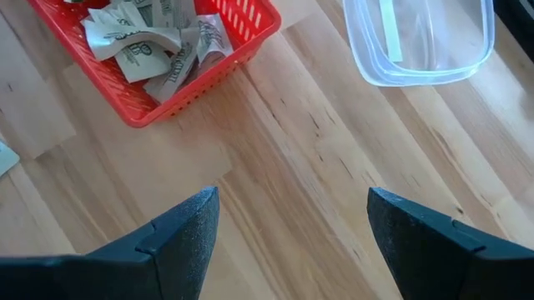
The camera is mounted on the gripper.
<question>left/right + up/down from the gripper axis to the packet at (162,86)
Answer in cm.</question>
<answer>Go 9.2cm left and 3.0cm up.</answer>
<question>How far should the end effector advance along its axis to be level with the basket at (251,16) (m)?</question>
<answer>0.114m from the fingertips.</answer>
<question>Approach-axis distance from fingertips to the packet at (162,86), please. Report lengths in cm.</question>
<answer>11.2cm more.</answer>
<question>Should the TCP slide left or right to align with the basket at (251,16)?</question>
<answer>Looks like left.</answer>
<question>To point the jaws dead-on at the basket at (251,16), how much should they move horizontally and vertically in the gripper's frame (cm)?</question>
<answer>The gripper should go 2.4cm left and 7.8cm up.</answer>
